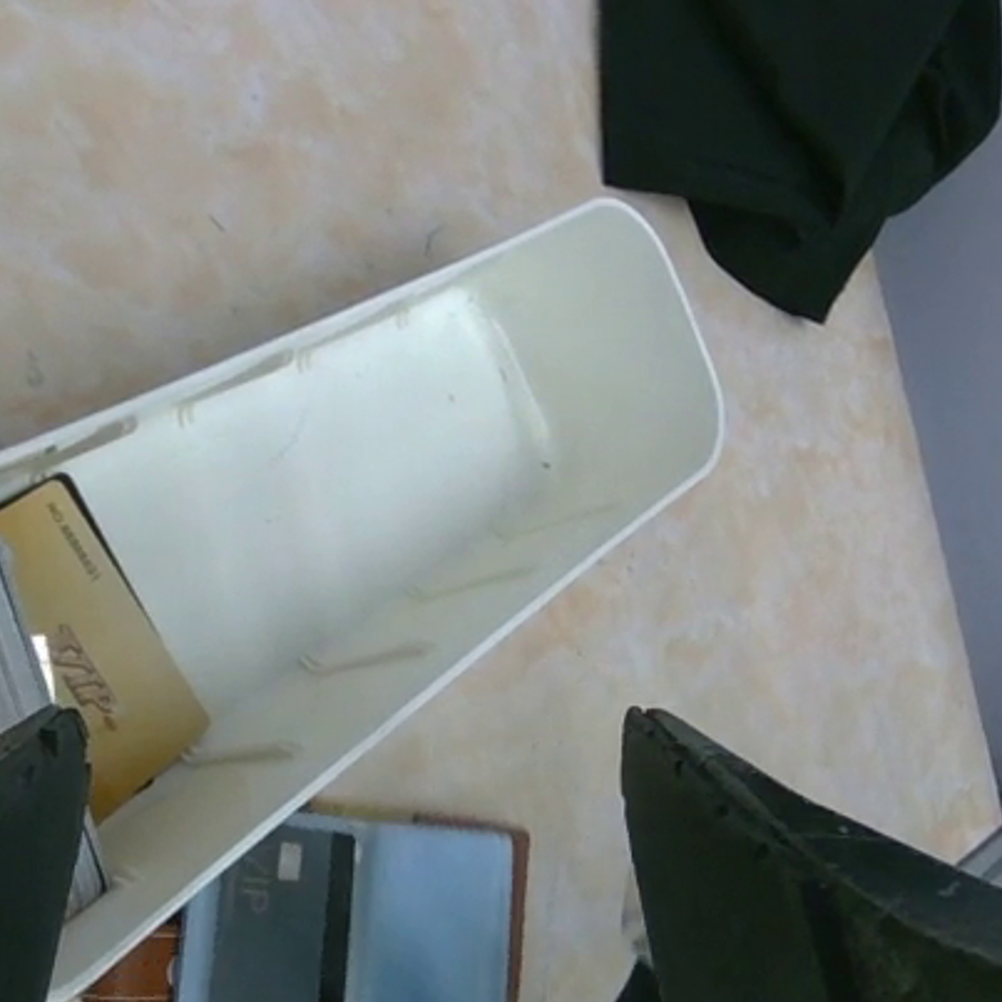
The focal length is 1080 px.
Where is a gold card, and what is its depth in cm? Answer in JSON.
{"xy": [88, 635], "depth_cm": 30.4}
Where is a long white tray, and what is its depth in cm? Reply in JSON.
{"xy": [622, 274], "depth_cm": 39.6}
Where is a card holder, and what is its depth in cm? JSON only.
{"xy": [423, 958], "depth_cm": 35.7}
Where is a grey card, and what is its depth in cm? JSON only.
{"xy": [274, 985], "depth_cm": 31.7}
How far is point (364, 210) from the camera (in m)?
0.406
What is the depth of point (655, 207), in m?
0.536
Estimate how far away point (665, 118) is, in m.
0.521
